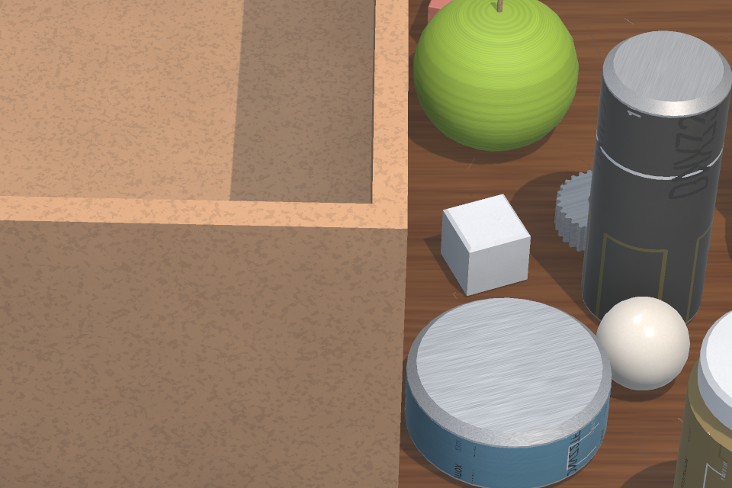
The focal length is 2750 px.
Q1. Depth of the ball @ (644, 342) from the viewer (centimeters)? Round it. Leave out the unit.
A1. 115

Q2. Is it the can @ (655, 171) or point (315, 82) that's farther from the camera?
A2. point (315, 82)

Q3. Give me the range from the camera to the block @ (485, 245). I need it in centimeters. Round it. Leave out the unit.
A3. 120

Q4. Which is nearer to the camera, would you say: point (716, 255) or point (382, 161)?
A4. point (382, 161)

